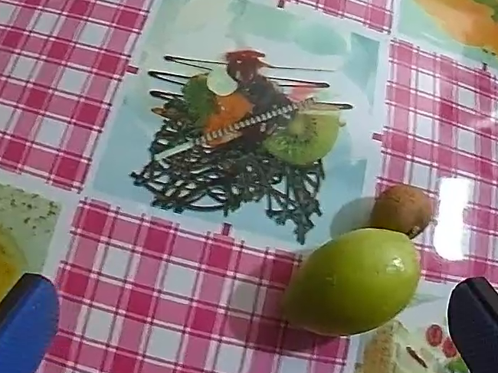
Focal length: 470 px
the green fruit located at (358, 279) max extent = 0.054 metres
